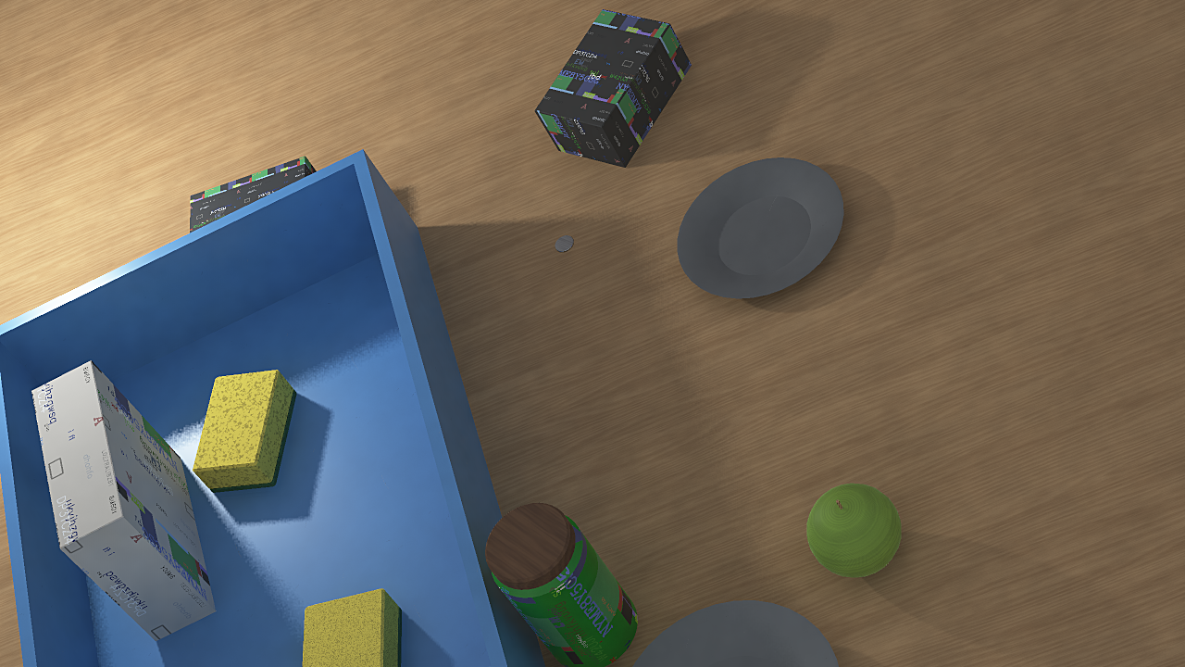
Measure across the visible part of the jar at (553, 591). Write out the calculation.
Actual size ~ 7.6 cm
Opposite edges: (521, 615), (600, 558)
Size in the image = sqrt((600 - 521)**2 + (615 - 558)**2) = 97 px
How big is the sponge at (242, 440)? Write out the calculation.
Actual size ~ 11.2 cm
Opposite edges: (231, 490), (258, 371)
Size in the image = sqrt((258 - 231)**2 + (490 - 371)**2) = 122 px
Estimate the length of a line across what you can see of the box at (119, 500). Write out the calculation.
Actual size ~ 24.6 cm
Opposite edges: (88, 362), (151, 636)
Size in the image = sqrt((151 - 88)**2 + (636 - 362)**2) = 281 px
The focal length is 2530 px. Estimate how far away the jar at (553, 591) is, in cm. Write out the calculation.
Distance = focal length * actual size / size in the image = 2530 * 7.6 / 97 = 198.2 cm
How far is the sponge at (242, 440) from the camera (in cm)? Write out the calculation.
Distance = focal length * actual size / size in the image = 2530 * 11.2 / 122 = 232.3 cm
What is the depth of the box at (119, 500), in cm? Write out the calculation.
Distance = focal length * actual size / size in the image = 2530 * 24.6 / 281 = 221.5 cm
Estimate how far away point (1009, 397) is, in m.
2.043
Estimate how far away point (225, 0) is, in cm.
271.4
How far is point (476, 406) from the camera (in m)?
2.250
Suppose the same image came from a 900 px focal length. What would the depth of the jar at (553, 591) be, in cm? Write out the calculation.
Distance = focal length * actual size / size in the image = 900 * 7.6 / 97 = 70.5 cm
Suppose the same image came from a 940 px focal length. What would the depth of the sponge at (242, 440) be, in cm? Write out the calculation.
Distance = focal length * actual size / size in the image = 940 * 11.2 / 122 = 86.3 cm
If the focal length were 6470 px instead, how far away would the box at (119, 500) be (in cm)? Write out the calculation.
Distance = focal length * actual size / size in the image = 6470 * 24.6 / 281 = 566.4 cm
